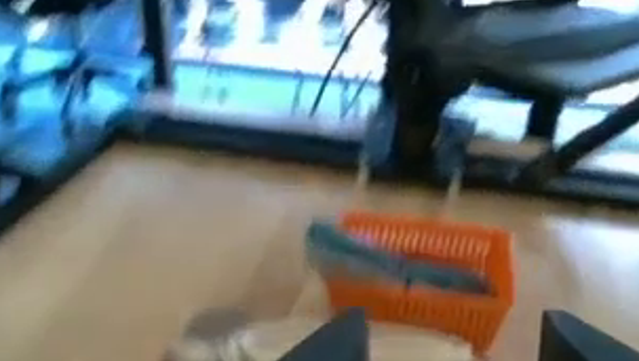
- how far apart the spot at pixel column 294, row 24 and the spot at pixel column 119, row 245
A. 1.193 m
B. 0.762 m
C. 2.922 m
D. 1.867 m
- C
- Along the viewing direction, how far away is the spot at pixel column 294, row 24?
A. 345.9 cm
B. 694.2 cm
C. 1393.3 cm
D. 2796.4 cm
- A
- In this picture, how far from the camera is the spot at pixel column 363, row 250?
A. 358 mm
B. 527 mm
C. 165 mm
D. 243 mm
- B
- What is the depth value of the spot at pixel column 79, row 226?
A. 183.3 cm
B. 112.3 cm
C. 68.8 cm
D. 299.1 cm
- C
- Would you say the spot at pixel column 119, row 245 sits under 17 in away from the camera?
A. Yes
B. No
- B
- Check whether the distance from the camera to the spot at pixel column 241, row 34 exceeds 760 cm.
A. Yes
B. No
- B
